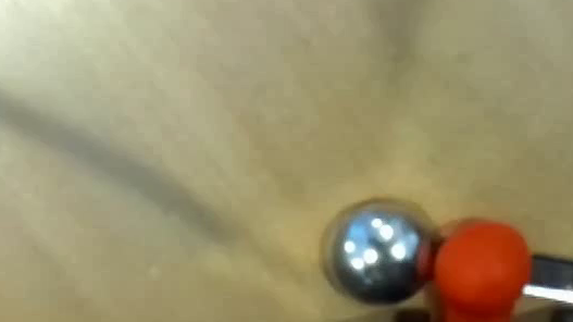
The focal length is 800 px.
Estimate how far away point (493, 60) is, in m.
0.15
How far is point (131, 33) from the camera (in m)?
0.14
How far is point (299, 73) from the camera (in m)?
0.15
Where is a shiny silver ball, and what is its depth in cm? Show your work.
Pixel: (376, 246)
Endpoints: (324, 238), (426, 263)
Apparent span = √((426 − 324)² + (263 − 238)²) = 105 px
Real span ≈ 2.1 cm
Distance from the camera = focal length × real span ÷ apparent span = 800 × 2.1 ÷ 105 = 16.0 cm
